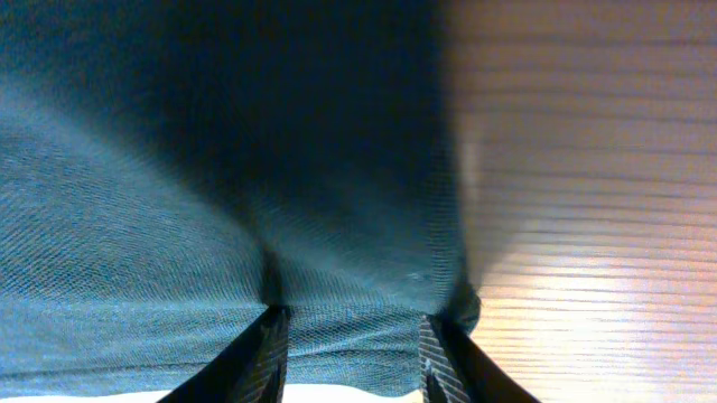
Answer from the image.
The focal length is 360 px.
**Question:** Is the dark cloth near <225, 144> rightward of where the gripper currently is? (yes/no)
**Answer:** No

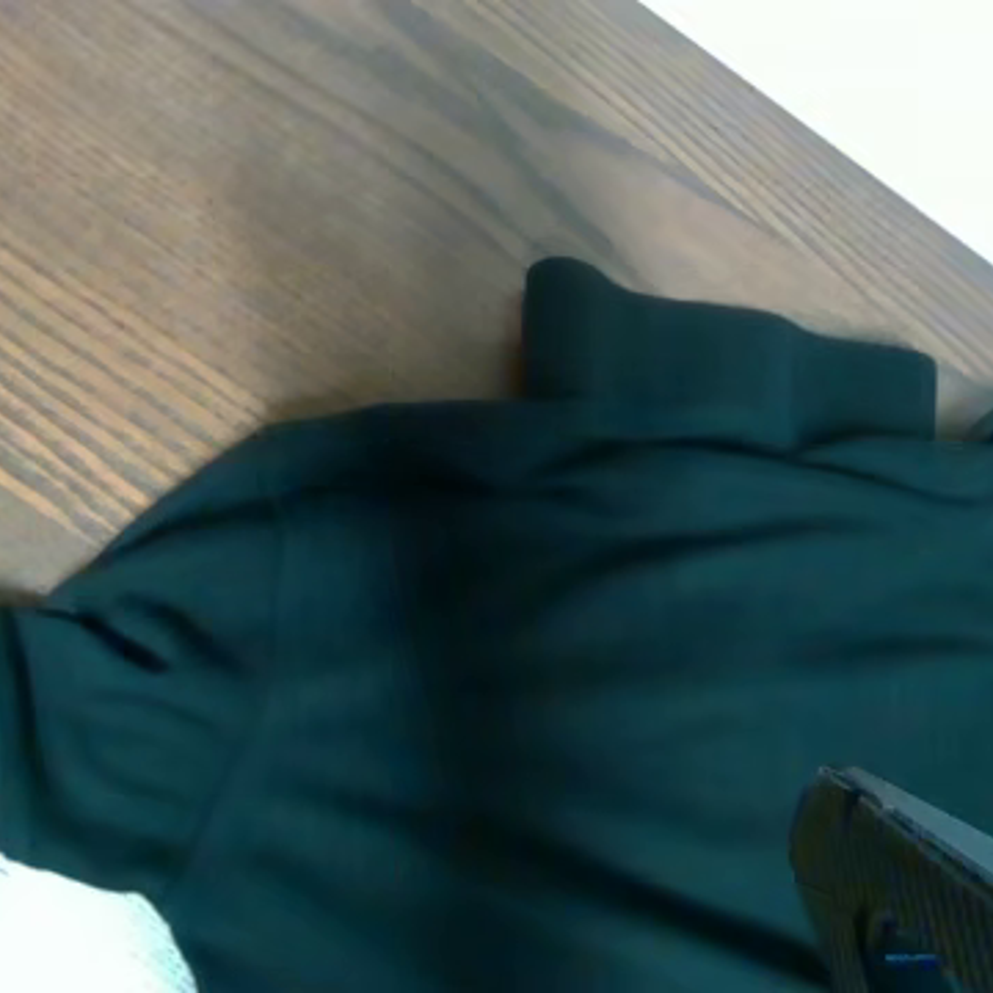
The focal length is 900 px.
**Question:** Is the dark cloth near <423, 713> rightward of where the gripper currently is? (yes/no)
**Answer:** Yes

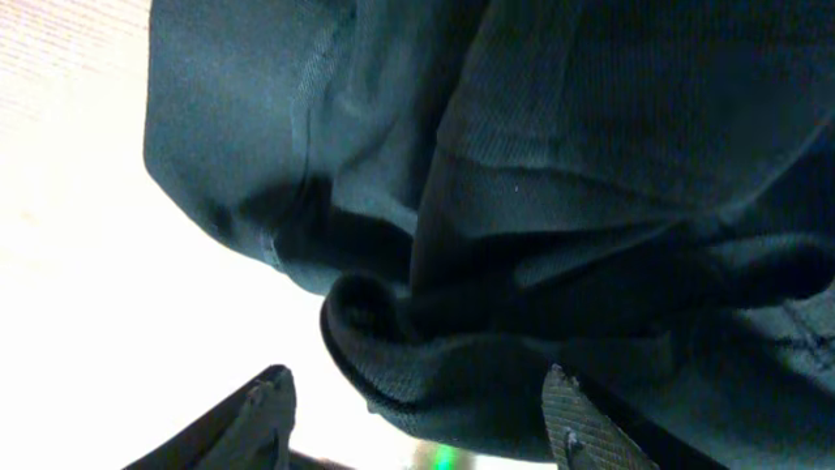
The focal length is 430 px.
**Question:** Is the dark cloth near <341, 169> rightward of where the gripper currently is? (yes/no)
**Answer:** No

